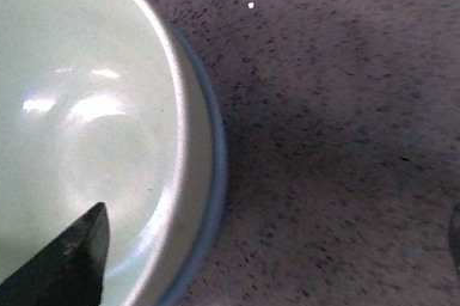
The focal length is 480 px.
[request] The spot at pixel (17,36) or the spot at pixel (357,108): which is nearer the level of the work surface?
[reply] spot at pixel (357,108)
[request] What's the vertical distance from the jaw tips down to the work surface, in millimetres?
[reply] 94
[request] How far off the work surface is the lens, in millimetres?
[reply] 195
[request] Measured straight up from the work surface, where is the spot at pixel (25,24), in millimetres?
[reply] 54
